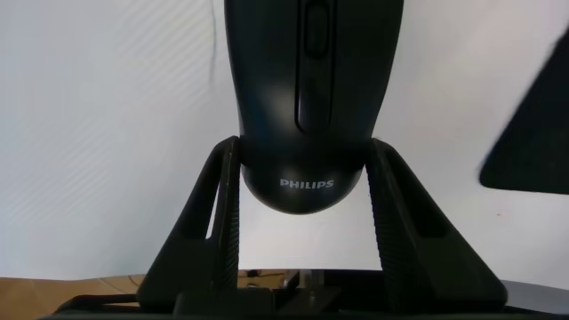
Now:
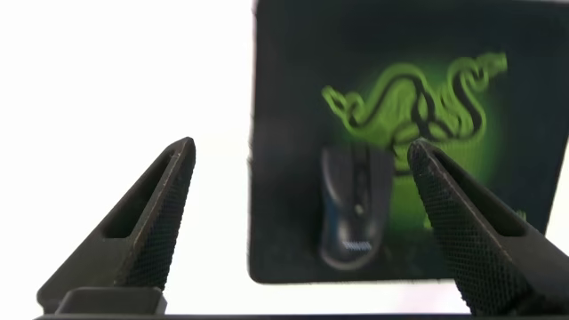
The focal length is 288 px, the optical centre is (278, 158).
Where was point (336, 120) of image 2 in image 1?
out of view
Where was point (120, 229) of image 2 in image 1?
on the gripper
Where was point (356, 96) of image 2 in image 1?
out of view
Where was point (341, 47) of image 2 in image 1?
out of view
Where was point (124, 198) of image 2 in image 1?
on the gripper
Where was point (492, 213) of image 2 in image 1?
on the gripper
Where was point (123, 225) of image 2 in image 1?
on the gripper
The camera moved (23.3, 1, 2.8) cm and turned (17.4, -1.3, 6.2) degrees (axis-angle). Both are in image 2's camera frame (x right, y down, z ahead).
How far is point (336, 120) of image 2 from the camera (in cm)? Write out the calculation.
Match in image 1: out of view, so can't triangulate
Depth ~ 16.2 cm
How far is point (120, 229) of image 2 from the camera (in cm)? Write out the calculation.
Match in image 1: it moves with the camera, so can't triangulate
Depth ~ 7.9 cm
